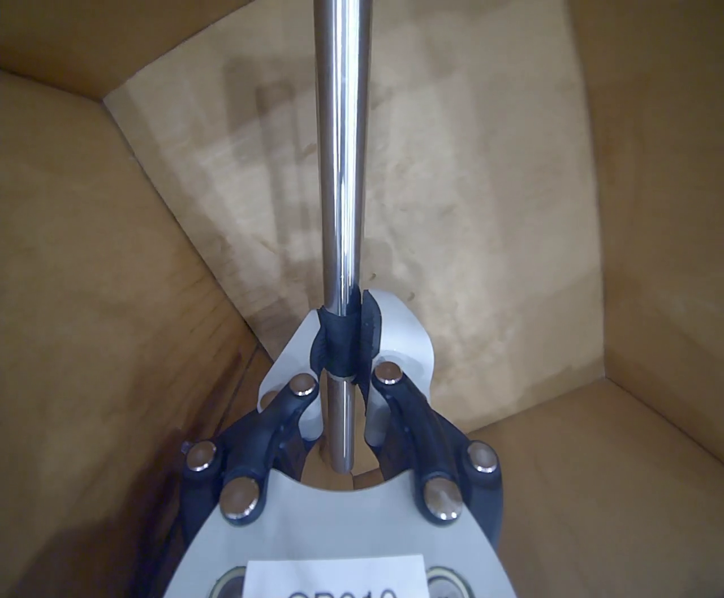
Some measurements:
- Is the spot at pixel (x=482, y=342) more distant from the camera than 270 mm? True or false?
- False.
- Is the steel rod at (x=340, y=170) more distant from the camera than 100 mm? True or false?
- False.
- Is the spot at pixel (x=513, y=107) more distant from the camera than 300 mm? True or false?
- False.
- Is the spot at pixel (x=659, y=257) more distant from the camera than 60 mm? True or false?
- True.
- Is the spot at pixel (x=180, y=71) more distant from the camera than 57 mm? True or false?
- True.
